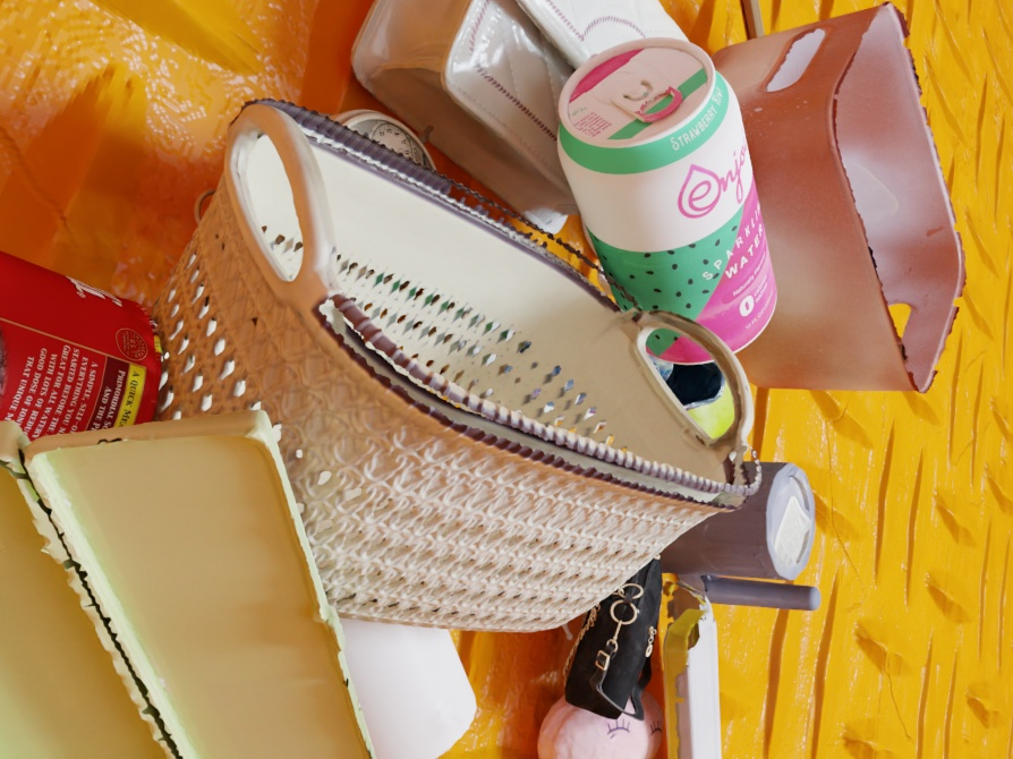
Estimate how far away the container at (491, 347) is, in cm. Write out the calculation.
Edge pixels: (206, 193), (745, 500)
Physical size ≈ 25.4 cm
Size in pixels = sqrt((745 - 206)^2 + (500 - 193)^2) = 620 px
Focal length ≈ 1040 px
Depth = focal length * physical size / size in pixels = 1040 * 25.4 / 620 = 42.6 cm
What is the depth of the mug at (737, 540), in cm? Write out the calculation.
Edge pixels: (661, 556), (809, 556)
Physical size ≈ 10.5 cm
Size in pixels = 809 - 661 = 148 px
Depth = focal length * physical size / size in pixels = 1040 * 10.5 / 148 = 73.8 cm
